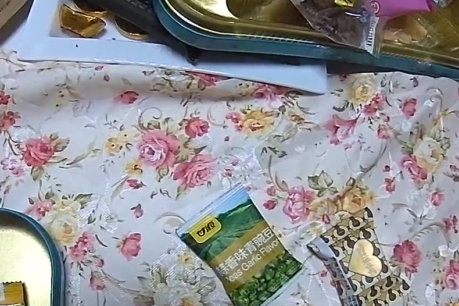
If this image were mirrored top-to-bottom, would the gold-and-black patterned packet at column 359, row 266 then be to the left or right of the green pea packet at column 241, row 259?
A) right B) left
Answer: A) right
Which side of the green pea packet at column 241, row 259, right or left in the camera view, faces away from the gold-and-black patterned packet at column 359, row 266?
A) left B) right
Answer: A) left
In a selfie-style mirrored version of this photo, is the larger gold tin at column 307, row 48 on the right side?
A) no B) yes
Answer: A) no
